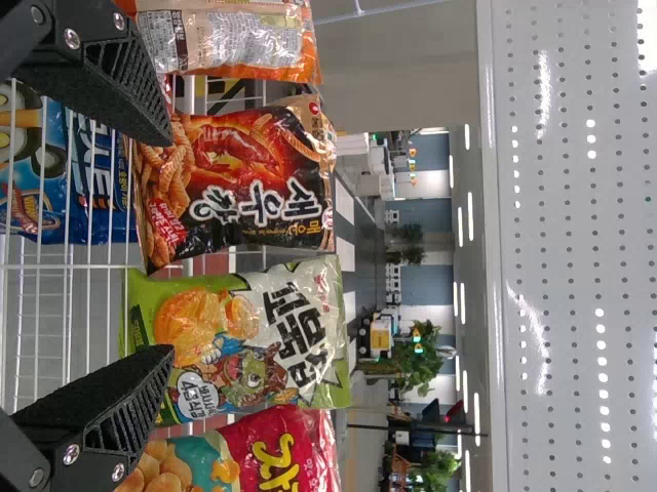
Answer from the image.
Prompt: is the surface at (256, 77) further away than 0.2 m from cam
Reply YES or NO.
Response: YES

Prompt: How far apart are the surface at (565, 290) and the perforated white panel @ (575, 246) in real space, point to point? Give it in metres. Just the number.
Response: 0.045

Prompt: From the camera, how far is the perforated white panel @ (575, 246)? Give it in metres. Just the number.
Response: 0.398

